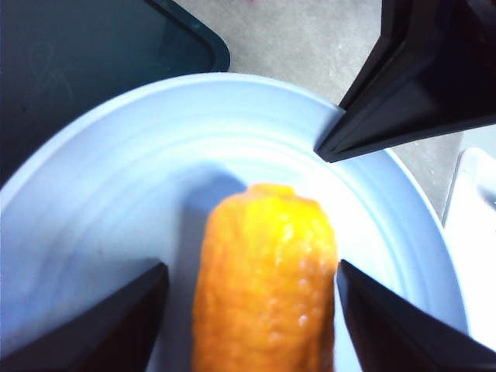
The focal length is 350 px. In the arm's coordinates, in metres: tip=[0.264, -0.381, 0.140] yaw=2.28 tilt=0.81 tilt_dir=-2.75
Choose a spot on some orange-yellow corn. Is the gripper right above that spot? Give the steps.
Orange-yellow corn: at (263, 287)
Where the gripper would land: (256, 271)
Gap right in the picture: about -0.005 m
Gap up in the picture: about -0.009 m
Picture right, in the arm's axes = (cos(yaw), sin(yaw)) = (cos(2.28), sin(2.28)) = (-0.651, 0.759)
Picture up, in the arm's axes = (-sin(yaw), cos(yaw)) = (-0.759, -0.651)
Move = gap right * picture right + gap up * picture up = -0.005 * (-0.651, 0.759) + (-0.009) * (-0.759, -0.651) = (0.010, 0.002) m
Target = tip + move = (0.264, -0.381) + (0.010, 0.002) = (0.274, -0.379) m
Length of the move = sqrt(0.010^2 + 0.002^2) = 0.010 m
Lined up (within 0.02 m)? 0.010 < 0.02, so yes
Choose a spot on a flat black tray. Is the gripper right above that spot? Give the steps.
Flat black tray: at (78, 63)
Where the gripper would land: (256, 271)
Gap right in the picture: about -0.094 m
Gap up in the picture: about 0.152 m
Picture right, in the arm's axes = (cos(yaw), sin(yaw)) = (cos(2.28), sin(2.28)) = (-0.651, 0.759)
Picture up, in the arm's axes = (-sin(yaw), cos(yaw)) = (-0.759, -0.651)
Move = gap right * picture right + gap up * picture up = -0.094 * (-0.651, 0.759) + 0.152 * (-0.759, -0.651) = (-0.054, -0.170) m
Target = tip + move = (0.264, -0.381) + (-0.054, -0.170) = (0.210, -0.551) m
Length of the move = sqrt((-0.054)^2 + (-0.170)^2) = 0.178 m
Lined up (within 0.02 m)? 0.178 >= 0.02, so no
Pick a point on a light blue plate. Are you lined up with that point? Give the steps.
Light blue plate: at (101, 194)
Where the gripper would land: (256, 271)
Gap right in the picture: about -0.053 m
Gap up in the picture: about 0.022 m
Picture right, in the arm's axes = (cos(yaw), sin(yaw)) = (cos(2.28), sin(2.28)) = (-0.651, 0.759)
Picture up, in the arm's axes = (-sin(yaw), cos(yaw)) = (-0.759, -0.651)
Move = gap right * picture right + gap up * picture up = -0.053 * (-0.651, 0.759) + 0.022 * (-0.759, -0.651) = (0.018, -0.055) m
Target = tip + move = (0.264, -0.381) + (0.018, -0.055) = (0.282, -0.436) m
Length of the move = sqrt(0.018^2 + (-0.055)^2) = 0.058 m
Lined up (within 0.02 m)? 0.058 >= 0.02, so no
